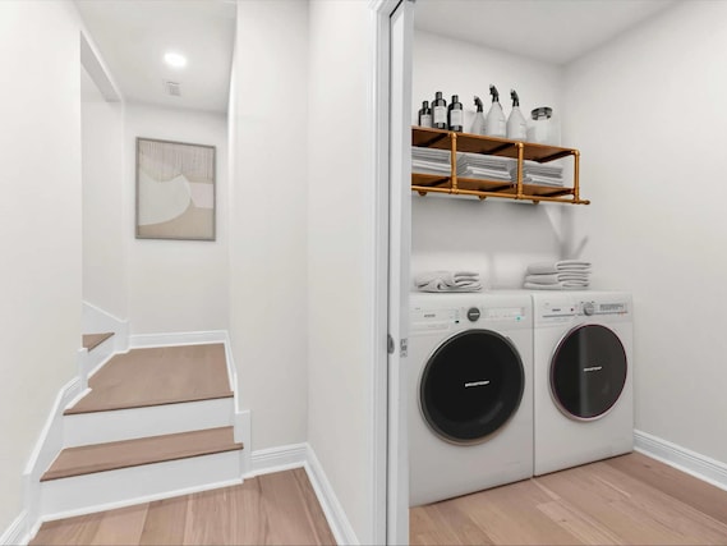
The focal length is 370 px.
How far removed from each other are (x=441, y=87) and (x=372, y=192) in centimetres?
151

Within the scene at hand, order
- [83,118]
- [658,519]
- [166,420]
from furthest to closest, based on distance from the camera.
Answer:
1. [83,118]
2. [166,420]
3. [658,519]

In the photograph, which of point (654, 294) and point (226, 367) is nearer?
point (654, 294)

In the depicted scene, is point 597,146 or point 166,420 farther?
point 597,146

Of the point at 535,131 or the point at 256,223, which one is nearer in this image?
the point at 256,223

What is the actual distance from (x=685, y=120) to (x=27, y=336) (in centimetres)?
336

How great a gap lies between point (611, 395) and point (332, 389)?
1.56 meters

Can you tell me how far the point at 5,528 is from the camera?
1.31 m

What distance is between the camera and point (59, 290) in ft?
6.04

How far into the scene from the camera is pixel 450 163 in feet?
6.62

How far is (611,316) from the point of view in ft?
6.86

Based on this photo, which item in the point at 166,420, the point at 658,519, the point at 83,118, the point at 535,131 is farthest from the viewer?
the point at 83,118

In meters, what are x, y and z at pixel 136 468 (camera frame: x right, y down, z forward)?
(-1.07, 0.92, 1.69)

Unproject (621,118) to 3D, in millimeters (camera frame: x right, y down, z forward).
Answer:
(1566, -943, 2335)

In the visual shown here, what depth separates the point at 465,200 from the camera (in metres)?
2.35

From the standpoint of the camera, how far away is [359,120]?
1293 millimetres

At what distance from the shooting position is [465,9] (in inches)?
83.2

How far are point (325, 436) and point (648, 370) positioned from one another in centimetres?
182

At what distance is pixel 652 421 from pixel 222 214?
3559mm

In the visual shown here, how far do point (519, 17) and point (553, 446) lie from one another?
2.37 m

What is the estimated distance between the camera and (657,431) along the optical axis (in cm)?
209

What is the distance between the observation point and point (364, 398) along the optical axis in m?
1.24

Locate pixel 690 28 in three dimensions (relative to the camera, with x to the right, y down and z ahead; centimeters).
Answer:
(170, -128, 202)
